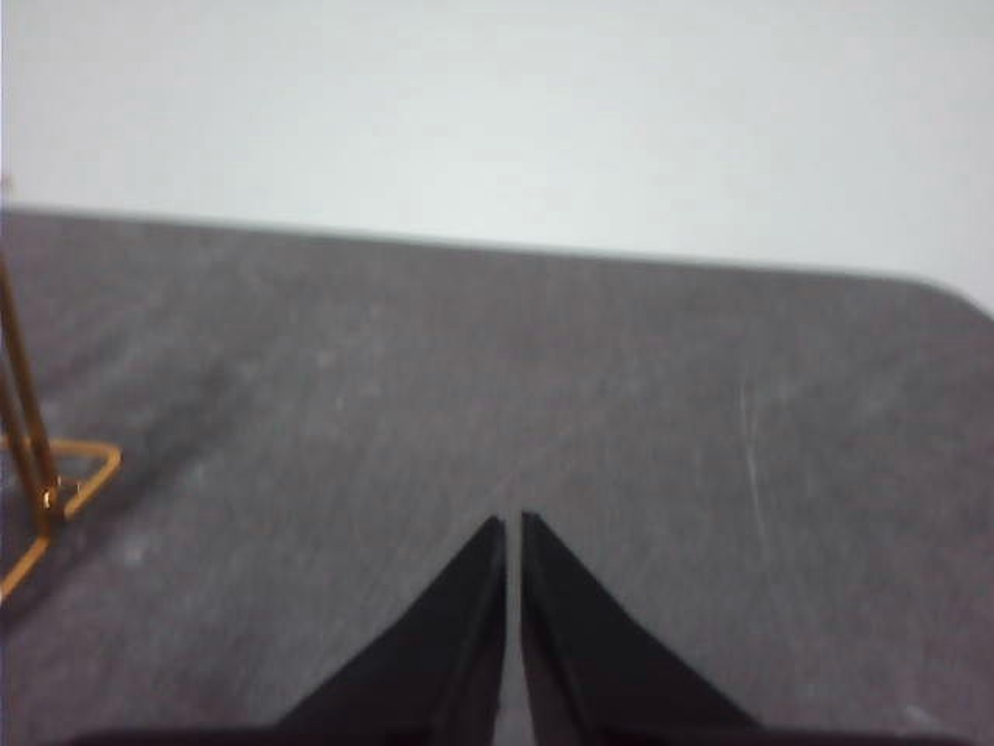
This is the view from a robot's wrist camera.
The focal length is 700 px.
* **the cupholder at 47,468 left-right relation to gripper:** Left.
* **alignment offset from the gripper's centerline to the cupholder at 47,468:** 24.3 cm left, 10.9 cm down.
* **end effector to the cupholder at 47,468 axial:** 22.2 cm.
